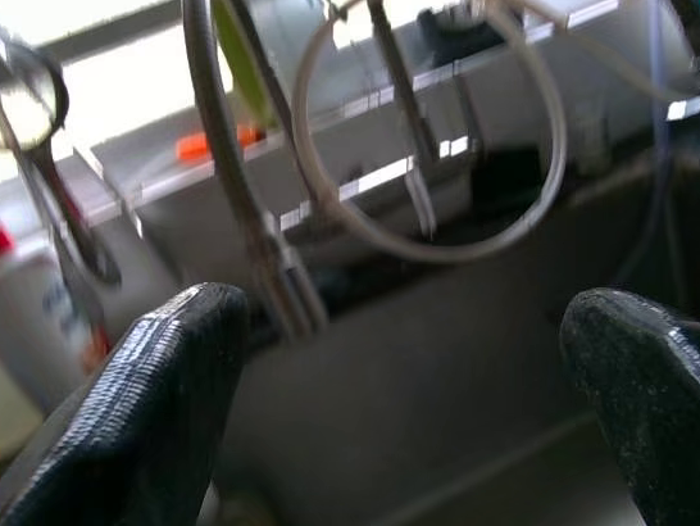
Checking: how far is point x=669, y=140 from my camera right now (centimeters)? 44.5 centimeters or so.
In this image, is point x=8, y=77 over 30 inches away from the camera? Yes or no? No.
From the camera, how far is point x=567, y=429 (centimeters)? Its depth is about 50.2 centimeters.
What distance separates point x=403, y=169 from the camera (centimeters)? That's 40.9 centimeters.
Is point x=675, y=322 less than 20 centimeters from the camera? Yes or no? Yes.
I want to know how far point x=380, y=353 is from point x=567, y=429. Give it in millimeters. Roughly 222 millimeters in a straight line.
